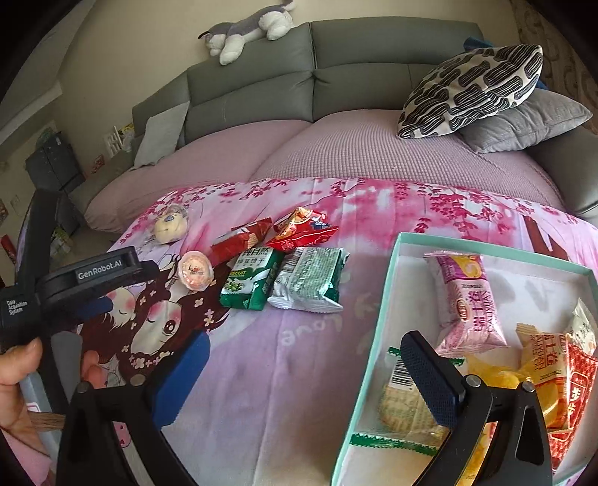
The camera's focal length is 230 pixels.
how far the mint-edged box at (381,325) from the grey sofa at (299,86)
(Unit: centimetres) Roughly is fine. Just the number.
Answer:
98
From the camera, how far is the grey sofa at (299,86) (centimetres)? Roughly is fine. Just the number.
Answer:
75
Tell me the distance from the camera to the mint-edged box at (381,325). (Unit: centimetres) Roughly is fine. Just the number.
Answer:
17
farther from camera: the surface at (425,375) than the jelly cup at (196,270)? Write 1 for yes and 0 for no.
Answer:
0
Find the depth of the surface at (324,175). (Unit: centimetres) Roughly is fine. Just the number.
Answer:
40
